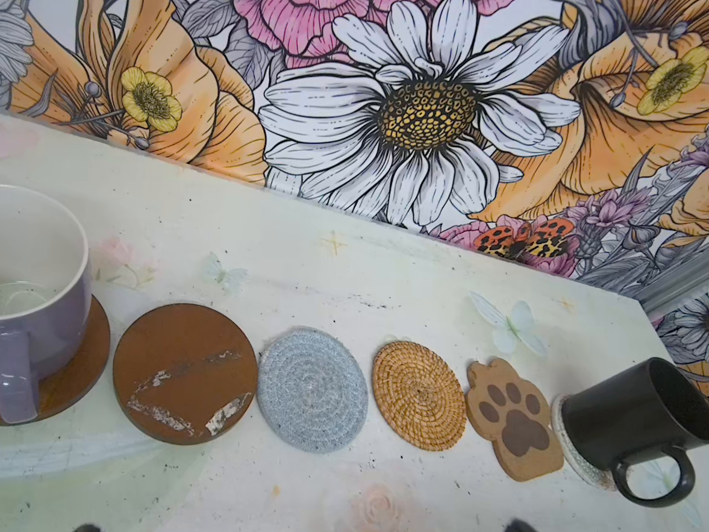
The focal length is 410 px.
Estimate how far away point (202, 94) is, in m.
0.414
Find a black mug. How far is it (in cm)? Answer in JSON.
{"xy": [638, 417], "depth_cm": 38.6}
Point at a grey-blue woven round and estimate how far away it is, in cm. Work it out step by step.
Pixel: (313, 385)
Edge pixels: (308, 451), (317, 330)
Size in pixels = sqrt((317 - 308)^2 + (451 - 330)^2) = 121 px
Real size: about 10.7 cm
Depth = focal length * real size / size in pixels = 410 * 10.7 / 121 = 36.3 cm
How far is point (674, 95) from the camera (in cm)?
43.7
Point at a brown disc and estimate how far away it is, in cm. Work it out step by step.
Pixel: (184, 367)
Edge pixels: (127, 416), (241, 330)
Size in pixels = sqrt((241 - 127)^2 + (416 - 330)^2) = 143 px
Real size: about 10.9 cm
Depth = focal length * real size / size in pixels = 410 * 10.9 / 143 = 31.3 cm
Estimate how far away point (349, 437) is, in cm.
34.1
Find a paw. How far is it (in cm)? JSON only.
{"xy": [509, 415], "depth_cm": 42.7}
